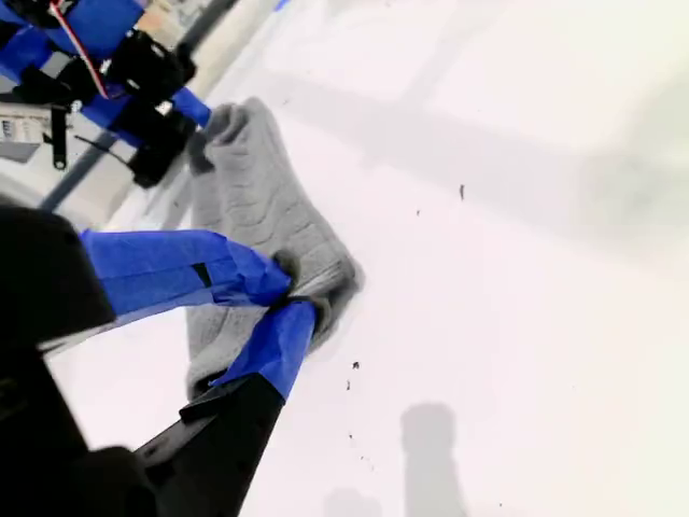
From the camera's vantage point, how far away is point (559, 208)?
16.6cm

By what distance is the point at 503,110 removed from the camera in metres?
0.209

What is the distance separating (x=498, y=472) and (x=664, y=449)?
4.3 cm

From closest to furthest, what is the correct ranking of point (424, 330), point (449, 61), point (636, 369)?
point (636, 369)
point (424, 330)
point (449, 61)

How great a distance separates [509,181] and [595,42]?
2.58 inches

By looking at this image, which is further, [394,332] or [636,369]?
[394,332]

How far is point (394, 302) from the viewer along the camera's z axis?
7.89 inches

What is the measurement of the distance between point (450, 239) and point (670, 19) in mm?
110

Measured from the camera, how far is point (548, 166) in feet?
0.585

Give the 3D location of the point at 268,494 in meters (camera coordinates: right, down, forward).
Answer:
(-0.032, 0.096, 0.197)

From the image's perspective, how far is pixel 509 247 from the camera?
0.567ft

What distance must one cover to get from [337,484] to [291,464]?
0.028 meters

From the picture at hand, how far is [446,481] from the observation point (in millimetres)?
149

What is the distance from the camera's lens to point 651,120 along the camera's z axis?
6.24 inches

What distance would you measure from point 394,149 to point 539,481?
0.557 feet

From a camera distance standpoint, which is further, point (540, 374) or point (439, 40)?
point (439, 40)

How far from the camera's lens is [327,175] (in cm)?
28.7

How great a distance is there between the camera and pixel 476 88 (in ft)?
0.753

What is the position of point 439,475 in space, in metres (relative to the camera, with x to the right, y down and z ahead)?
(0.028, 0.067, 0.151)

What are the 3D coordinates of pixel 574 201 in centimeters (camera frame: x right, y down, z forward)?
(7.6, -1.9, 16.4)

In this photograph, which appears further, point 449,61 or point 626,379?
point 449,61

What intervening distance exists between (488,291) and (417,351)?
0.034 m

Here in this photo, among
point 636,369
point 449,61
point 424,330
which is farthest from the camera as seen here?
point 449,61
